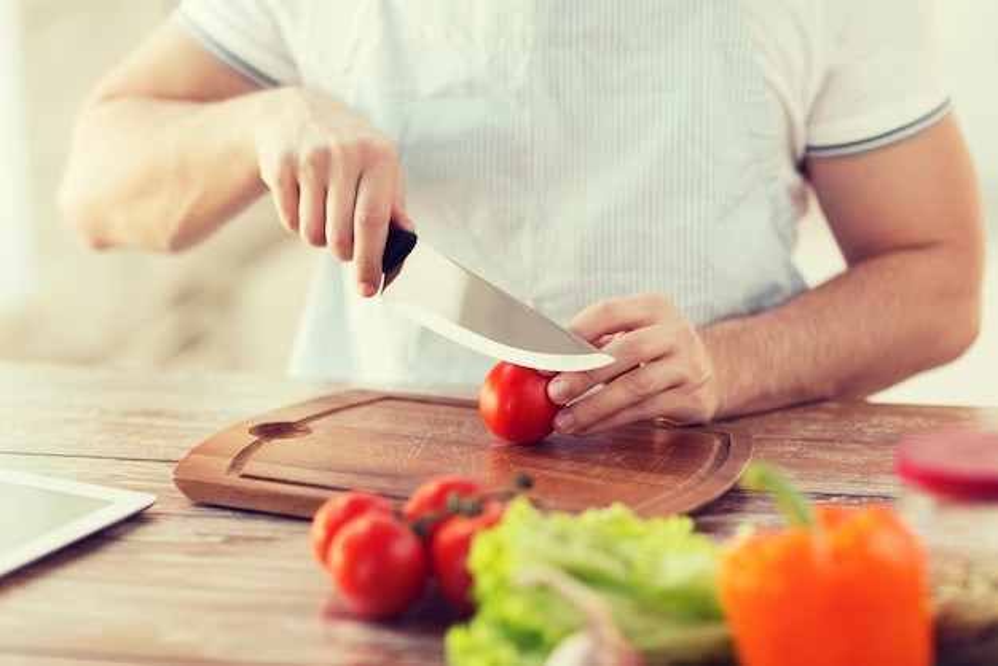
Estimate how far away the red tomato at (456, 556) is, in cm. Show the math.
Edge pixels: (495, 499), (460, 608)
True size ≈ 8.4 cm
Size in the image = sqrt((495 - 460)^2 + (608 - 499)^2) = 114 px
Focal length ≈ 1270 px
Distance = focal length * true size / size in the image = 1270 * 8.4 / 114 = 93.6 cm
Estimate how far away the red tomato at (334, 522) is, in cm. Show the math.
Edge pixels: (315, 556), (389, 500)
True size ≈ 7.2 cm
Size in the image = sqrt((389 - 315)^2 + (556 - 500)^2) = 93 px
Distance = focal length * true size / size in the image = 1270 * 7.2 / 93 = 98.3 cm
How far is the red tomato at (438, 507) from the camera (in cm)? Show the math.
Edge pixels: (406, 521), (477, 483)
True size ≈ 6.3 cm
Size in the image = sqrt((477 - 406)^2 + (521 - 483)^2) = 81 px
Distance = focal length * true size / size in the image = 1270 * 6.3 / 81 = 98.8 cm
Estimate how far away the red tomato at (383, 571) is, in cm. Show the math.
Edge pixels: (376, 511), (376, 617)
True size ≈ 7.9 cm
Size in the image = 617 - 511 = 106 px
Distance = focal length * true size / size in the image = 1270 * 7.9 / 106 = 94.7 cm
